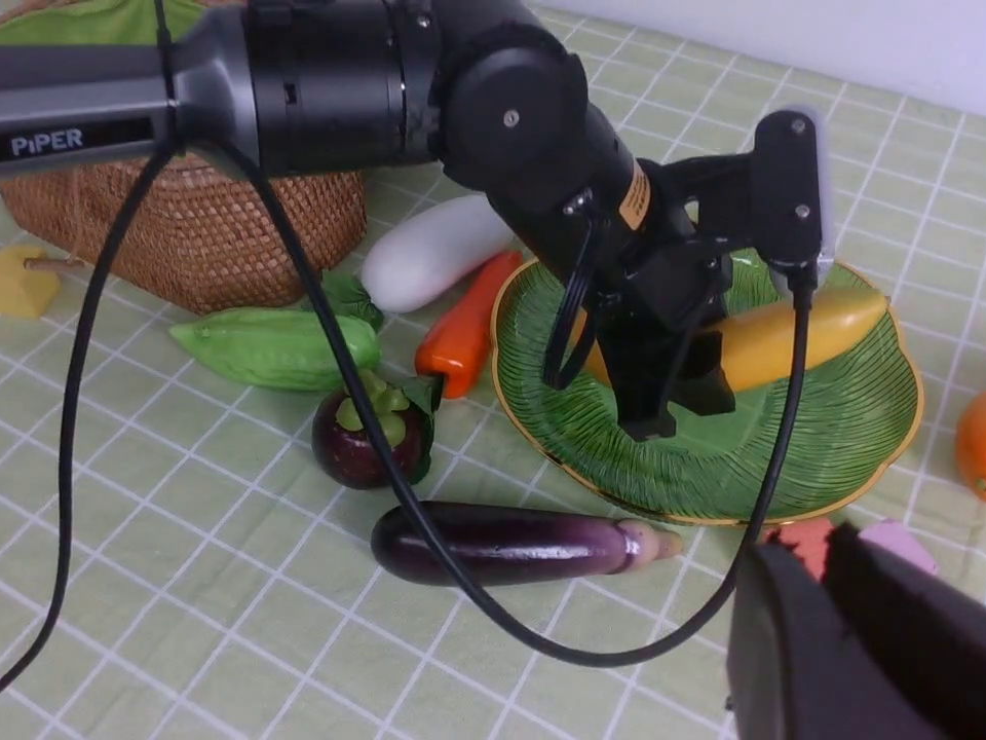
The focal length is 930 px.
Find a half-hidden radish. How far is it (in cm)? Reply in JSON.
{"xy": [429, 252], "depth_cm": 60.8}
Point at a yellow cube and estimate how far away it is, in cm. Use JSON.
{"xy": [12, 283], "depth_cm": 61.9}
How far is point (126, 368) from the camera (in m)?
0.611
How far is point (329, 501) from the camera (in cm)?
53.8
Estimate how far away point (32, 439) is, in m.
0.576
